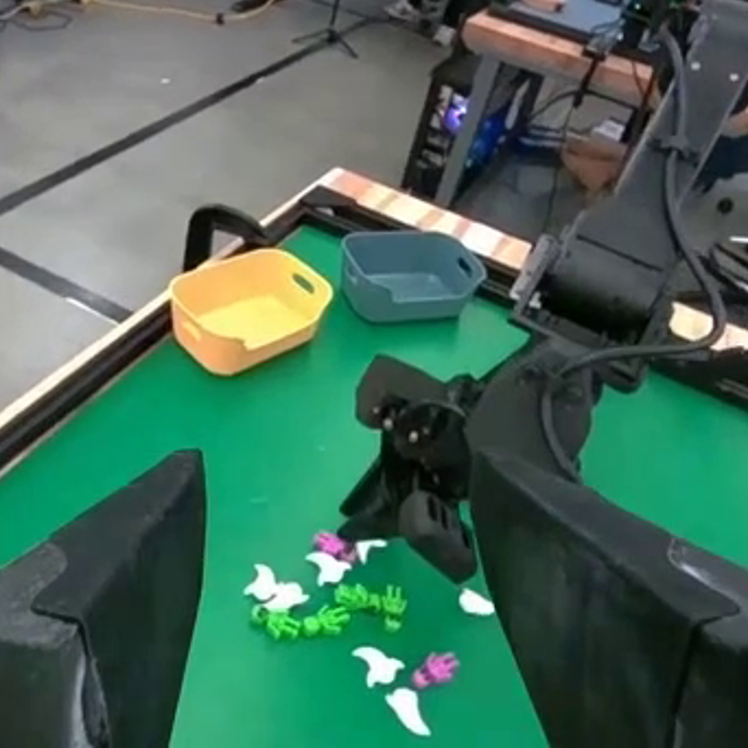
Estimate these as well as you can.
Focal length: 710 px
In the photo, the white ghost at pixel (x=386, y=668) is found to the right of the gripper.
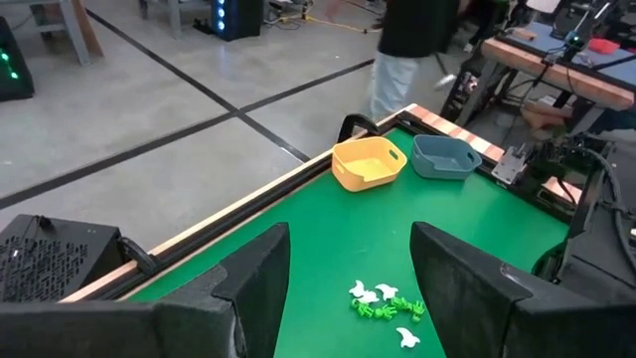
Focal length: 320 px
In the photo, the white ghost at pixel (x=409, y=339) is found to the right of the gripper.
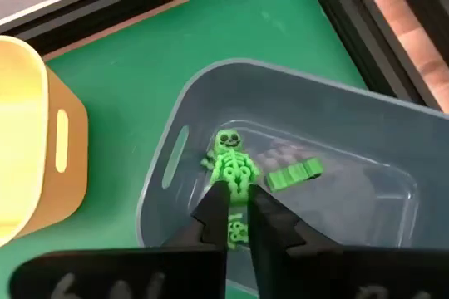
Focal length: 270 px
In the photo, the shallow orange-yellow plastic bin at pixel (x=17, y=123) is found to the left of the gripper.
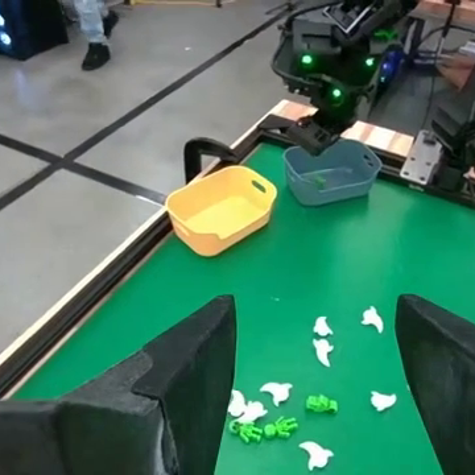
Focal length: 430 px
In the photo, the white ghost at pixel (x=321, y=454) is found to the right of the gripper.
